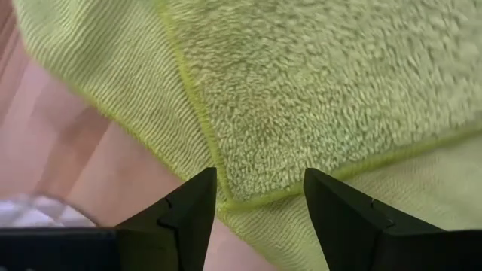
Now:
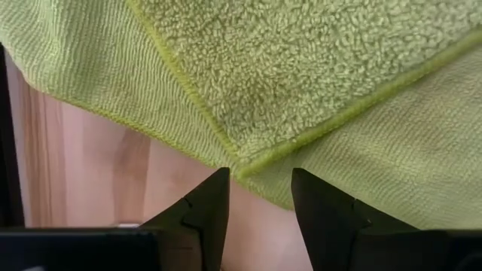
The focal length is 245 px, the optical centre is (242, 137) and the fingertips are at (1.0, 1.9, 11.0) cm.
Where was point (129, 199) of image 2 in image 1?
[61, 174]
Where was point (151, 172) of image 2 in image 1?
[96, 153]
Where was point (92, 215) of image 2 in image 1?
[11, 176]
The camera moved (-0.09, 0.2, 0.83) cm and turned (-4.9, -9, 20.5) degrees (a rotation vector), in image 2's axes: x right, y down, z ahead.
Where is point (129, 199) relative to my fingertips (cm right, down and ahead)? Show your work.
Same point in image 1: (61, 174)
Lens distortion: small
Without the rotation = (61, 174) rotated by (4.9, 9, -20.5) degrees = (134, 199)
Parallax in x = 134 − 129 = 5 px, too small to triangulate
Depth by eye ≈ 15.2 cm
Right of the camera = (x − centre x) × depth ÷ focal length = (129 − 242) × 15.2 ÷ 245 = -7.0 cm
Down from the camera = (y − centre y) × depth ÷ focal length = (199 − 137) × 15.2 ÷ 245 = 3.8 cm
Offset = (right, down, depth) − fingertips = (-7.0, 3.8, 15.2) − (1.0, 1.9, 11.0) = (-8.0, 1.9, 4.2) cm
Between the fingers? no
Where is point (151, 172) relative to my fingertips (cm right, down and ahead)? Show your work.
Same point in image 1: (96, 153)
Lens distortion: small
Without the rotation = (96, 153) rotated by (4.9, 9, -20.5) degrees = (154, 172)
Parallax in x = 154 − 151 = 3 px, too small to triangulate
Depth by eye ≈ 14.1 cm
Right of the camera = (x − centre x) × depth ÷ focal length = (151 − 242) × 14.1 ÷ 245 = -5.2 cm
Down from the camera = (y − centre y) × depth ÷ focal length = (172 − 137) × 14.1 ÷ 245 = 2.0 cm
Offset = (right, down, depth) − fingertips = (-5.2, 2.0, 14.1) − (1.0, 1.9, 11.0) = (-6.2, 0.1, 3.1) cm
Between the fingers? no
